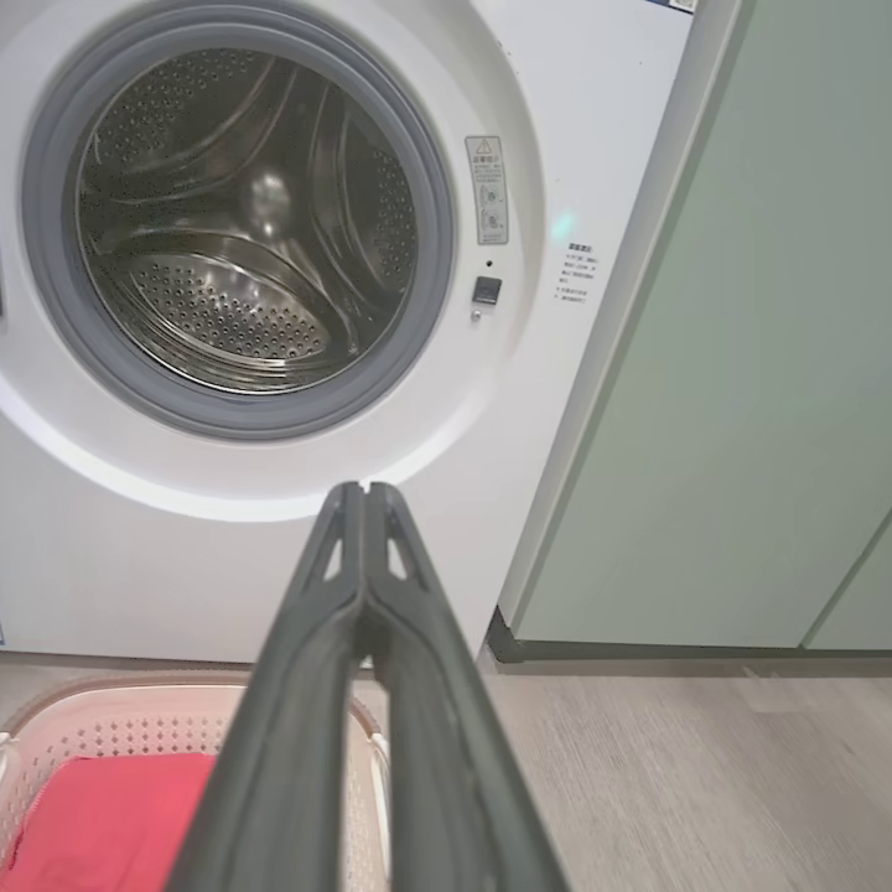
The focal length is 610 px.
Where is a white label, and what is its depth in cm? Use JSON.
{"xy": [488, 175], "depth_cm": 47.1}
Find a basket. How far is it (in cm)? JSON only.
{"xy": [157, 714], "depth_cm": 52.6}
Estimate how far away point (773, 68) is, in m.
0.444
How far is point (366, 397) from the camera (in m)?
0.562
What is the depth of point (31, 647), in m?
0.660
